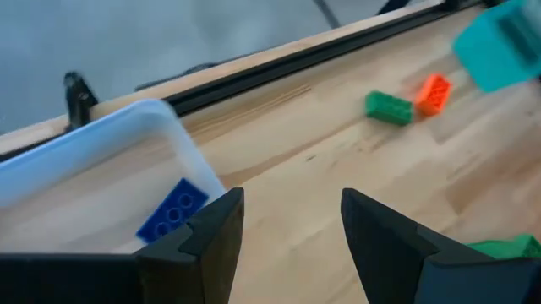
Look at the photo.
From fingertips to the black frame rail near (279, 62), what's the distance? 10.8 inches.
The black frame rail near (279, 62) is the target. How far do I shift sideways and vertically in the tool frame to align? Left: 0.1 inches / up: 1.8 inches.
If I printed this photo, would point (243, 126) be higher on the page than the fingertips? Yes.
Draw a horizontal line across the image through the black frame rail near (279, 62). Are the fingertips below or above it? Below.
